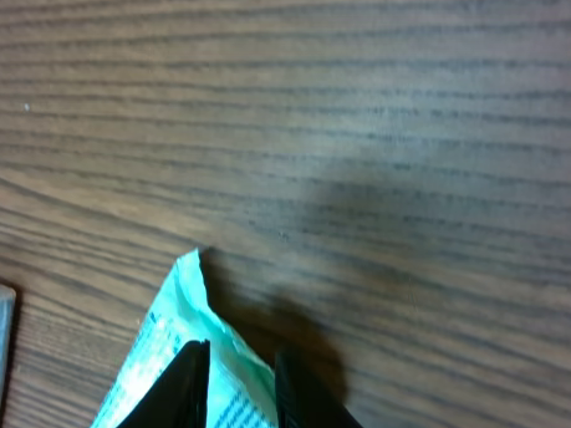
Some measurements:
**Question:** Is the spot at 173,274 nearer than 30 cm to the camera or not? Yes or no?
**Answer:** yes

**Question:** Tell me the distance from the camera to the spot at 494,377. I need it in centimetres.
**Answer:** 13.3 cm

**Question:** Depth of the spot at 199,285 from the viewer, in centimetres?
**Answer:** 12.9 cm

**Question:** How much is the distance from the spot at 173,274 to the spot at 72,230, in centimetres?
**Answer:** 5.7 cm

**Question:** Estimate how far from the lens the spot at 307,69 is. I need it in centimetres.
**Answer:** 14.2 cm

**Question:** How far apart are the spot at 526,355 and the spot at 494,377 in real space, point to point, in centimetres?
**Answer:** 1.2 cm

**Question:** how far the spot at 228,128 from the spot at 307,69
I need it in centimetres.
**Answer:** 3.5 cm

